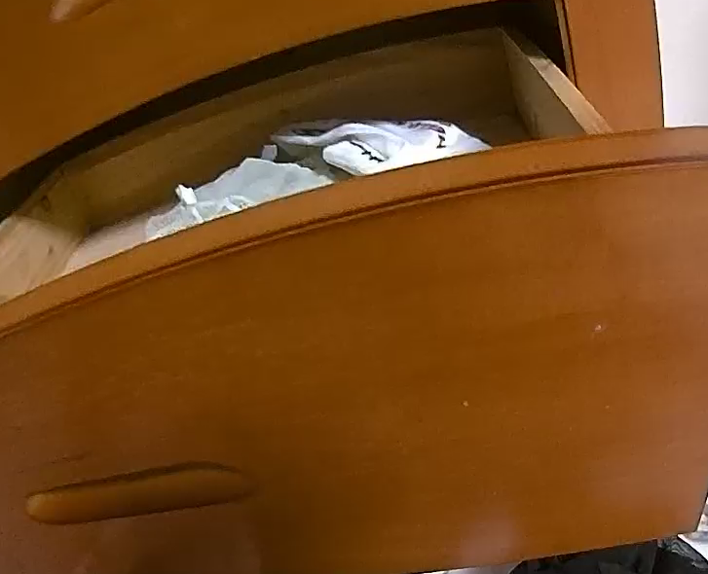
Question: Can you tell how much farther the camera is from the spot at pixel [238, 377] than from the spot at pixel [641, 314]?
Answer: 2.1 cm

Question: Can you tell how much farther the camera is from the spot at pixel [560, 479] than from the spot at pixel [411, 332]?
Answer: 2.8 cm

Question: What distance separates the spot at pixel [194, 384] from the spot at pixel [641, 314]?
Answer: 11.2 cm

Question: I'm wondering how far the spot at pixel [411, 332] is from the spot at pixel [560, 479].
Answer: 7.3 cm

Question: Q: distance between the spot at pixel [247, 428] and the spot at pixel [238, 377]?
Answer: 1.9 cm

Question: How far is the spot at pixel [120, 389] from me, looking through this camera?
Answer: 15.3 cm

